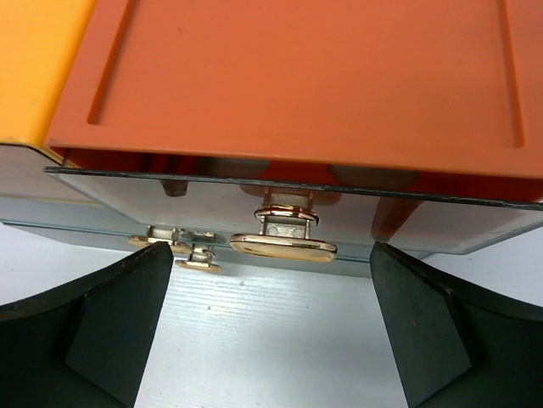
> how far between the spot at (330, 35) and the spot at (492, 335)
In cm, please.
10 cm
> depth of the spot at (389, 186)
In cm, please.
11 cm
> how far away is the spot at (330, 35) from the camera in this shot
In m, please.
0.12 m
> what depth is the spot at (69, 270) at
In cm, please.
34 cm
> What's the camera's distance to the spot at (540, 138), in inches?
4 in
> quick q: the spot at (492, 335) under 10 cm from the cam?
yes
